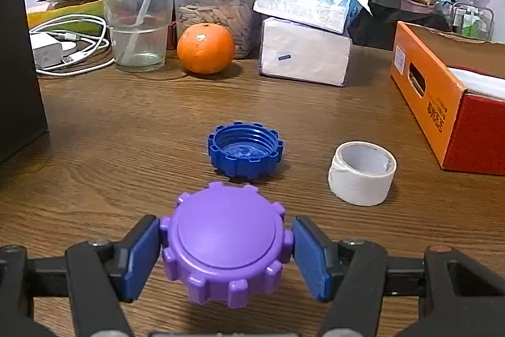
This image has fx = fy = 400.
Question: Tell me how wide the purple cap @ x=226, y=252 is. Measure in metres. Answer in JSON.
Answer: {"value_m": 0.045}

